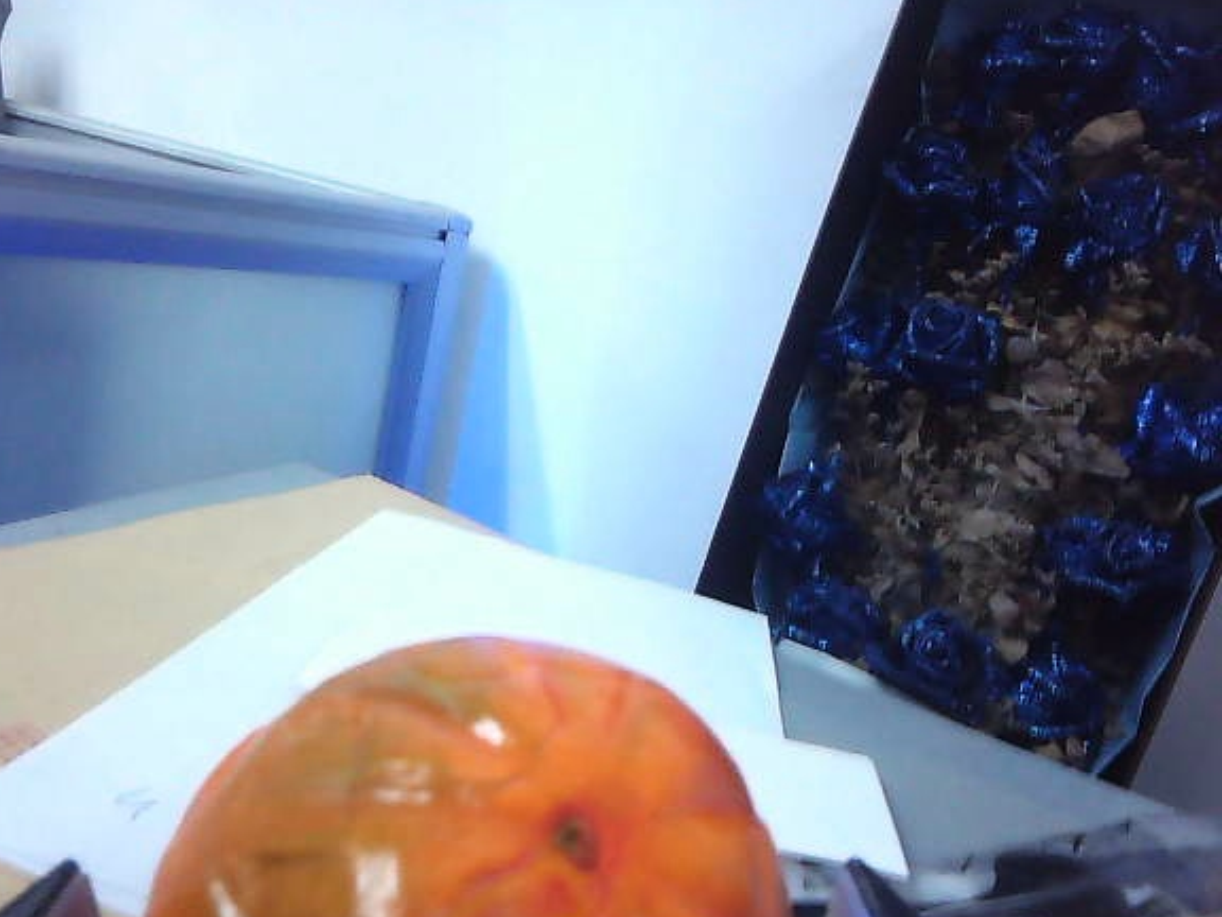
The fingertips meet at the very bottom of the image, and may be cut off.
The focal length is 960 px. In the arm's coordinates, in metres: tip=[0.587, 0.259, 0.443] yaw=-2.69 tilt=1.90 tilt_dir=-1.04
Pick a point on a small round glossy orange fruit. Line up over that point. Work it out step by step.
Small round glossy orange fruit: at (469, 833)
Going straight down, the gripper lands at: (463, 880)
Gap right in the picture ≈ 0.000 m
Gap up in the picture ≈ 0.005 m
Picture right, in the arm's axes = (cos(yaw), sin(yaw)) = (cos(-2.69), sin(-2.69)) = (-0.900, -0.436)
Picture up, in the arm's axes = (-sin(yaw), cos(yaw)) = (0.436, -0.900)
Move = gap right * picture right + gap up * picture up = 0.000 * (-0.900, -0.436) + 0.005 * (0.436, -0.900) = (0.002, -0.005) m
Goal = tip + move = (0.587, 0.259) + (0.002, -0.005) = (0.589, 0.254) m
Length of the move = sqrt(0.002^2 + (-0.005)^2) = 0.005 m
Lined up already (within 0.02 m)? 0.005 < 0.02, so yes
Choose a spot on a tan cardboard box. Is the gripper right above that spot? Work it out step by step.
Tan cardboard box: at (96, 606)
Going straight down, the gripper lands at: (463, 880)
Gap right in the picture ≈ -0.106 m
Gap up in the picture ≈ 0.156 m
Picture right, in the arm's axes = (cos(yaw), sin(yaw)) = (cos(-2.69), sin(-2.69)) = (-0.900, -0.436)
Picture up, in the arm's axes = (-sin(yaw), cos(yaw)) = (0.436, -0.900)
Move = gap right * picture right + gap up * picture up = -0.106 * (-0.900, -0.436) + 0.156 * (0.436, -0.900) = (0.163, -0.094) m
Goal = tip + move = (0.587, 0.259) + (0.163, -0.094) = (0.750, 0.165) m
Length of the move = sqrt(0.163^2 + (-0.094)^2) = 0.188 m
Lined up (within 0.02 m)? 0.188 >= 0.02, so no
